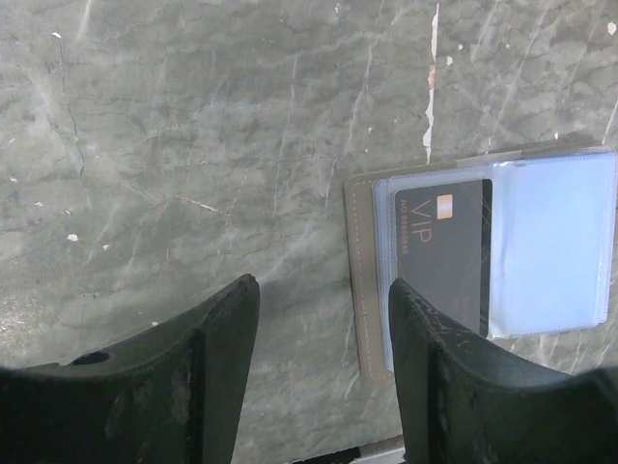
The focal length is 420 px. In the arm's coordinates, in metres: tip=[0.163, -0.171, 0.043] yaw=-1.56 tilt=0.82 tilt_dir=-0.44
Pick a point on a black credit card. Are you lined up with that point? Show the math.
Black credit card: at (441, 212)
Where the gripper would land if it went straight down: (289, 261)
Offset right in the image ~ 0.069 m
Offset up in the image ~ 0.020 m
Image right, in the arm's axes = (cos(yaw), sin(yaw)) = (cos(-1.56), sin(-1.56)) = (0.011, -1.000)
Image up, in the arm's axes = (-sin(yaw), cos(yaw)) = (1.000, 0.011)
Move = offset right * image right + offset up * image up = 0.069 * (0.011, -1.000) + 0.020 * (1.000, 0.011) = (0.021, -0.069) m
New position = tip + move = (0.163, -0.171) + (0.021, -0.069) = (0.184, -0.240) m
Length of the move = sqrt(0.021**2 + (-0.069)**2) = 0.072 m
Lined up (within 0.02 m)? 0.072 >= 0.02, so no
